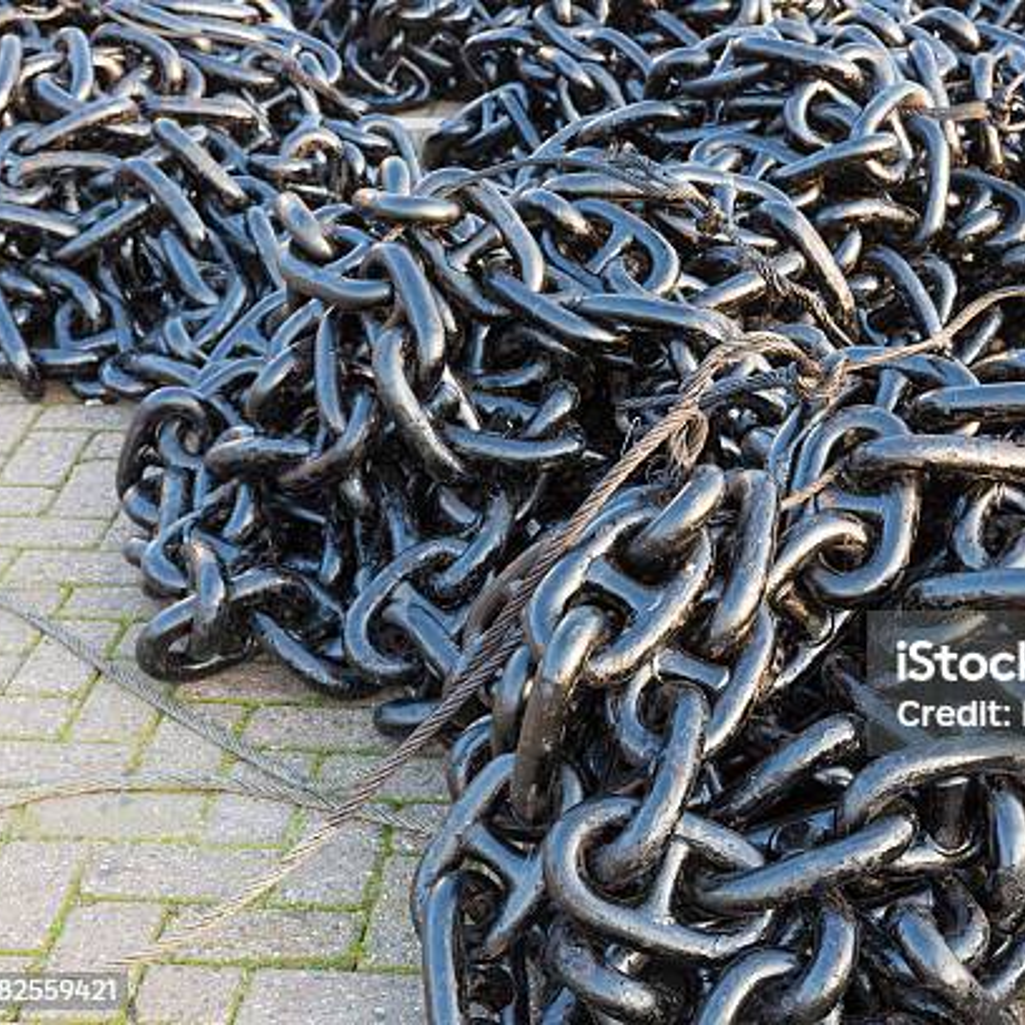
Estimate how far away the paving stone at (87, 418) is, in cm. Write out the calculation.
Opposite edges: (30, 407), (132, 418)
Physical span ≈ 27.8 cm
Span in pixels = √((132 - 30)² + (418 - 407)²) = 103 px
Focal length ≈ 1510 px
Distance from the camera = focal length × physical span / span in pixels = 1510 × 27.8 / 103 = 407.6 cm
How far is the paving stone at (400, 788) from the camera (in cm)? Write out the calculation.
Opposite edges: (319, 786), (445, 780)
Physical span ≈ 24.1 cm
Span in pixels = √((445 - 319)² + (786 - 780)²) = 126 px
Distance from the camera = focal length × physical span / span in pixels = 1510 × 24.1 / 126 = 288.8 cm
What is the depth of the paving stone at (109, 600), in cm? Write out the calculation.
Opposite edges: (64, 603), (161, 604)
Physical span ≈ 21.7 cm
Span in pixels = √((161 - 64)² + (604 - 603)²) = 97 px
Distance from the camera = focal length × physical span / span in pixels = 1510 × 21.7 / 97 = 337.8 cm
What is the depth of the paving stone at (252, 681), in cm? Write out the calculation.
Opposite edges: (175, 695), (313, 694)
Physical span ≈ 28.5 cm
Span in pixels = √((313 - 175)² + (695 - 694)²) = 138 px
Distance from the camera = focal length × physical span / span in pixels = 1510 × 28.5 / 138 = 311.8 cm
